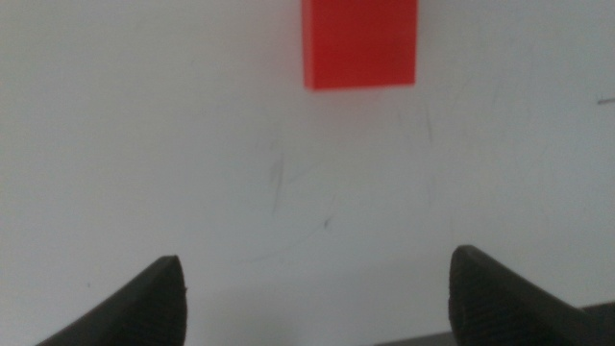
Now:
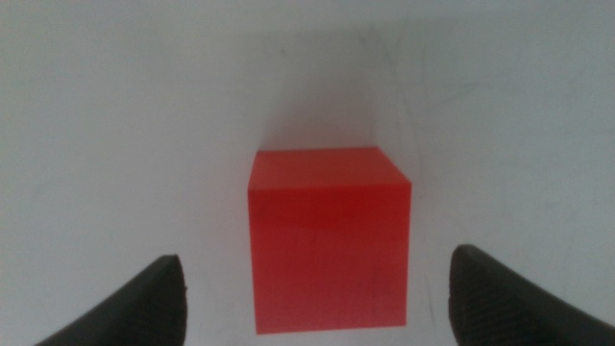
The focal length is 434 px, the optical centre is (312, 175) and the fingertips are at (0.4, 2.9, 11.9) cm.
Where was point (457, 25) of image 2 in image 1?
out of view
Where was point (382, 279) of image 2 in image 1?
[398, 46]
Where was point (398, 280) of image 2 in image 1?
[409, 47]
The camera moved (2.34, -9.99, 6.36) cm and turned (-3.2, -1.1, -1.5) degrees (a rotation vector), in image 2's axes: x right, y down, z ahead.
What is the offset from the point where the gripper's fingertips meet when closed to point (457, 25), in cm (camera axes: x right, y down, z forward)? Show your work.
Same point in image 1: out of view, so can't triangulate
Depth ≈ 16.1 cm
Right of the camera = (x − centre x) × depth / focal length = (457 − 312) × 16.1 / 434 = 5.4 cm
Down from the camera = (y − centre y) × depth / focal length = (25 − 175) × 16.1 / 434 = -5.6 cm
From the fingertips = (right, down, depth) − fingertips = (5.4, -5.6, 16.1) − (0.4, 2.9, 11.9) = (5.0, -8.5, 4.2) cm
Between the fingers? no
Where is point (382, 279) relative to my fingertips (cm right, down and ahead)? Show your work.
Same point in image 1: (398, 46)
Lens distortion: small
Corrected for the turn = (398, 46) rotated by (3.2, 1.1, 1.5) degrees = (412, 21)
Shift in y = 21 − 279 = -258 px
Pixels from centre = 21 − 175 = -154 px
Depth = (focal length × move down − pixels from centre × move ahead) / shift = (434 × (-9.99) − (-154) × 6.36) / (-258) = (-4335.66 − (-979.44)) / (-258) = -3356.22 / (-258) = 13.0 cm
Right of the camera = (x − centre x) × depth / focal length = (382 − 312) × 13.0 / 434 = 2.1 cm
Down from the camera = (y − centre y) × depth / focal length = (279 − 175) × 13.0 / 434 = 3.1 cm
From the fingertips = (right, down, depth) − fingertips = (2.1, 3.1, 13.0) − (0.4, 2.9, 11.9) = (1.7, 0.2, 1.1) cm
Between the fingers? maybe
